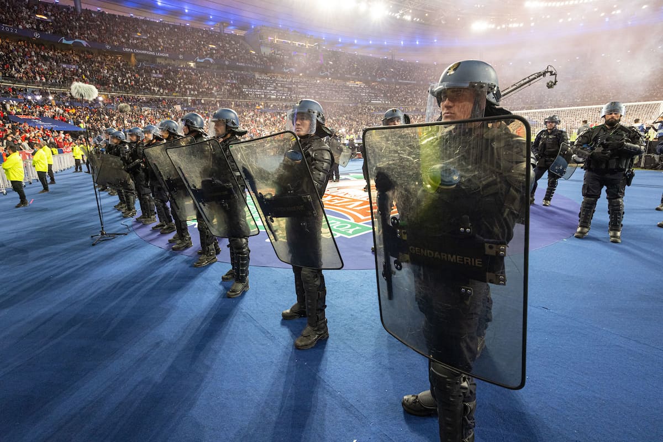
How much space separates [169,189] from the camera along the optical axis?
12.8 feet

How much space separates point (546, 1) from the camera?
3488 centimetres

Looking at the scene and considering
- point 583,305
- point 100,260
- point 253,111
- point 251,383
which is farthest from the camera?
point 253,111

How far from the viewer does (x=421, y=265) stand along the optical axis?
1.13m

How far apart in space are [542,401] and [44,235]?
8.29 metres

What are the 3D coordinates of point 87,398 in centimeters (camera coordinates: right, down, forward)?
(-166, 120, 211)

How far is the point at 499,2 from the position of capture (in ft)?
114

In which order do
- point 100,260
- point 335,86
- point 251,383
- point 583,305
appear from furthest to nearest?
point 335,86 > point 100,260 > point 583,305 > point 251,383

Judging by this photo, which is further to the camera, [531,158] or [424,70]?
[424,70]

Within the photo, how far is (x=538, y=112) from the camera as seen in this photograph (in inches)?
853

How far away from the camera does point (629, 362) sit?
215 cm

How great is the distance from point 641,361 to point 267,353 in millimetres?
2696

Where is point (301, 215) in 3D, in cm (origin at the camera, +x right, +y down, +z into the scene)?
(-19, -4, 204)

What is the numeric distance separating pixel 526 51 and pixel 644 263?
169ft

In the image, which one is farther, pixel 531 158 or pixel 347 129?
pixel 347 129

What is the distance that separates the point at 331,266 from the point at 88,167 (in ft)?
60.9

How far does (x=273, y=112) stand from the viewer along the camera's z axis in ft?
115

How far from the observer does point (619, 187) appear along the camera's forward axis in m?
4.40

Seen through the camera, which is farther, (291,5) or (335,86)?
(335,86)

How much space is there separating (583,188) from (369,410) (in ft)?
15.9

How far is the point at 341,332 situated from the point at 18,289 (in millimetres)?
4119

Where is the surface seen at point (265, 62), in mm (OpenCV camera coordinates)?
(-8099, -19416, 38125)

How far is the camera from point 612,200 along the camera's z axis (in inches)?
178
